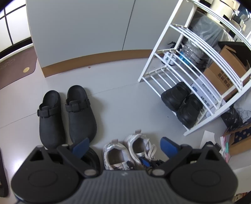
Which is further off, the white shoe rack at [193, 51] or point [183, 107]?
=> The white shoe rack at [193, 51].
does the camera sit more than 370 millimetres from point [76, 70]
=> Yes.
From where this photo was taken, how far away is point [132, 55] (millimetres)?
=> 737 millimetres.
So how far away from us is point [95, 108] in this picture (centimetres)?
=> 53.8 centimetres.
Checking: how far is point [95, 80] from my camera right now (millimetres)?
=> 620 millimetres.
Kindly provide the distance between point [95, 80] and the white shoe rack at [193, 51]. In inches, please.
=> 31.6 inches.
